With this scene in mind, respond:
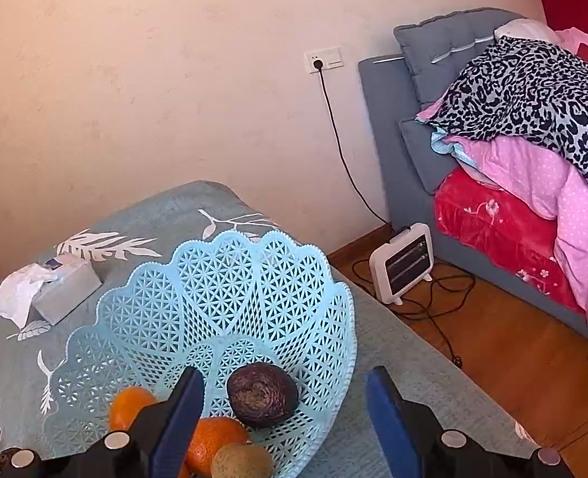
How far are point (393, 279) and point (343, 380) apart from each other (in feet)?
3.92

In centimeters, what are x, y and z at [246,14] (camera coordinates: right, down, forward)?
(-16.4, -85.0, 106.7)

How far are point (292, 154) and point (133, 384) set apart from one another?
1196 mm

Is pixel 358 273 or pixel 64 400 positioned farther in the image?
pixel 358 273

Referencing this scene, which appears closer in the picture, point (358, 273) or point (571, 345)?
point (571, 345)

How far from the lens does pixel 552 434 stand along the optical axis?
634mm

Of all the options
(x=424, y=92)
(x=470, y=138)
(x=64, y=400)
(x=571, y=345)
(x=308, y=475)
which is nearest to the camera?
(x=308, y=475)

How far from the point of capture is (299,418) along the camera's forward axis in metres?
0.17

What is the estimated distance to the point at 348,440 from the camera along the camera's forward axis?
15.6 cm

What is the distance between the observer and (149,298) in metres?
0.26

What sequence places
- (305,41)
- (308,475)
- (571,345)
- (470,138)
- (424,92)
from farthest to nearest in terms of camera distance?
(424,92) → (305,41) → (470,138) → (571,345) → (308,475)

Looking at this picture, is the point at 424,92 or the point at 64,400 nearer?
the point at 64,400

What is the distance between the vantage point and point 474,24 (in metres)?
1.28

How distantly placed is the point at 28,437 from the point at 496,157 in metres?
1.33

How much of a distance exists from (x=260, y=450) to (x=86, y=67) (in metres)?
1.20

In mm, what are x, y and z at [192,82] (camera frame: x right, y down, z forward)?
(-341, -555, 1064)

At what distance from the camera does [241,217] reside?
0.44 metres

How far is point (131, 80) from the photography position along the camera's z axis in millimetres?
963

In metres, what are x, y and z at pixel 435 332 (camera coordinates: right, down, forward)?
(0.508, 0.317, 1.105)

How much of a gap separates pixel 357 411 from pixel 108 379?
0.18m

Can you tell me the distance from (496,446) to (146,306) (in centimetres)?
26.8

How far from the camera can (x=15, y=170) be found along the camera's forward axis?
83.9 centimetres

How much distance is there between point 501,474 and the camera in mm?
57
